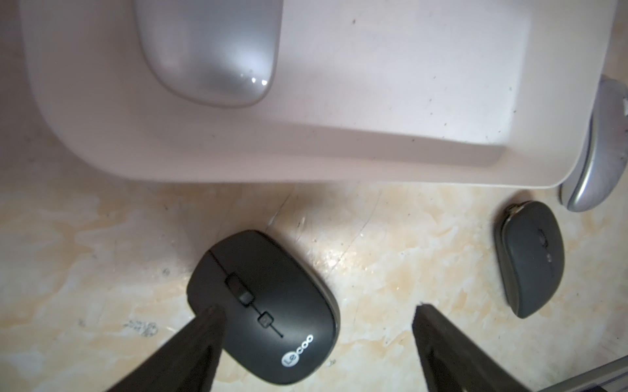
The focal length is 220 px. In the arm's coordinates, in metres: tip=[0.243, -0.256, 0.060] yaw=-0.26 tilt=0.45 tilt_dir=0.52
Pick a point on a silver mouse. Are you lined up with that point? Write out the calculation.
Silver mouse: at (210, 42)
Spot straight below the gripper: (300, 283)
Gap right in the picture ≈ -0.037 m
Gap up in the picture ≈ 0.108 m
Picture right, in the arm's axes = (cos(yaw), sin(yaw)) = (cos(-0.26), sin(-0.26)) = (0.966, -0.257)
Picture up, in the arm's axes = (-sin(yaw), cos(yaw)) = (0.257, 0.966)
Move = gap right × picture right + gap up × picture up = -0.037 × (0.966, -0.257) + 0.108 × (0.257, 0.966) = (-0.008, 0.114) m
New position = tip + move = (0.243, -0.256) + (-0.008, 0.114) = (0.235, -0.142) m
Distance to move = √((-0.008)² + 0.114²) = 0.114 m
Lined up (within 0.02 m)? 0.114 ≥ 0.02, so no
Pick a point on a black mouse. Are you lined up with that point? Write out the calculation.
Black mouse: at (280, 305)
Spot straight below the gripper: (300, 283)
Gap right in the picture ≈ -0.012 m
Gap up in the picture ≈ -0.009 m
Picture right, in the arm's axes = (cos(yaw), sin(yaw)) = (cos(-0.26), sin(-0.26)) = (0.966, -0.257)
Picture up, in the arm's axes = (-sin(yaw), cos(yaw)) = (0.257, 0.966)
Move = gap right × picture right + gap up × picture up = -0.012 × (0.966, -0.257) + (-0.009) × (0.257, 0.966) = (-0.014, -0.006) m
New position = tip + move = (0.243, -0.256) + (-0.014, -0.006) = (0.229, -0.262) m
Distance to move = √((-0.014)² + (-0.006)²) = 0.015 m
Lined up (within 0.02 m)? 0.015 < 0.02, so yes
